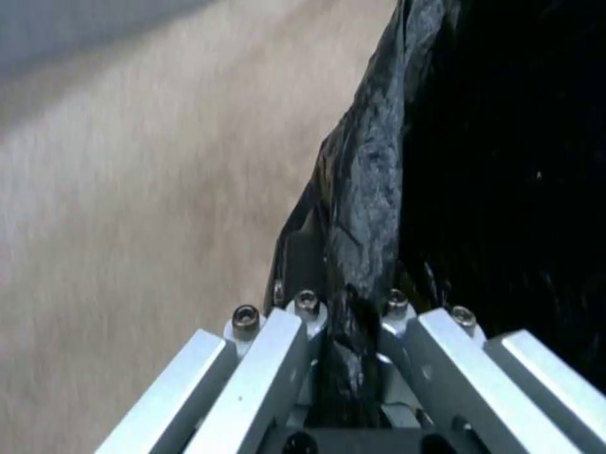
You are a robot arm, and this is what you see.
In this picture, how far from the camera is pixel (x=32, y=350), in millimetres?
298 millimetres
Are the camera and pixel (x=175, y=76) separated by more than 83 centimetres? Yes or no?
No
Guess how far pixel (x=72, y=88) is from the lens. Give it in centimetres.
40.8 centimetres
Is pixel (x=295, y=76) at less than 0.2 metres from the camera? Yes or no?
No
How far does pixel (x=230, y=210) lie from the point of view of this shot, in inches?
16.3 inches
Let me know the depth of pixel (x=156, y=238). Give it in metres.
0.371 metres
